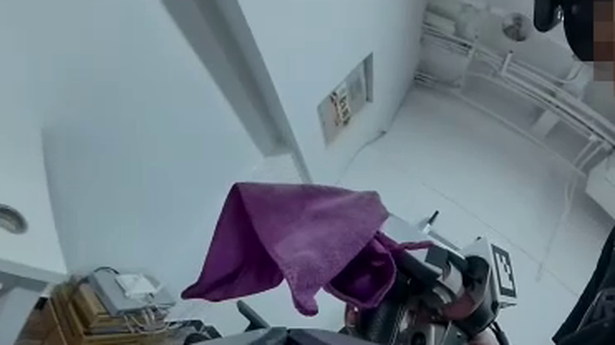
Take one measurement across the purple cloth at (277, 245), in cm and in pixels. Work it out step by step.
True size ≈ 13.9 cm
Edge pixels: (213, 237), (392, 260)
Size in the image = sqrt((392 - 213)^2 + (260 - 237)^2) = 180 px
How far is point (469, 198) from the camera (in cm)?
171.9
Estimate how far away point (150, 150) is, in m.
0.894
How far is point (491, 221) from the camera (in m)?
1.607
